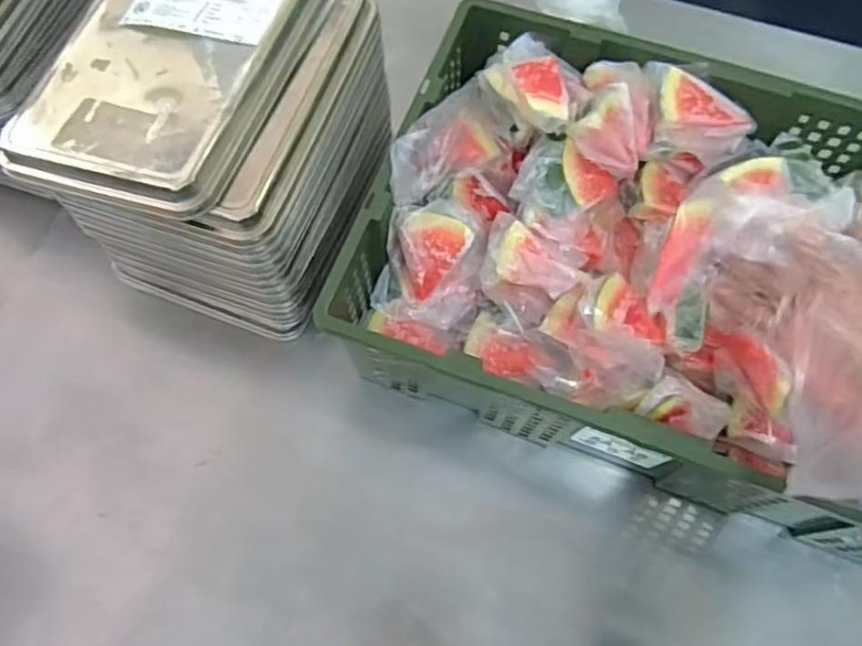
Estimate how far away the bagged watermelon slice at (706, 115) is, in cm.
64.2
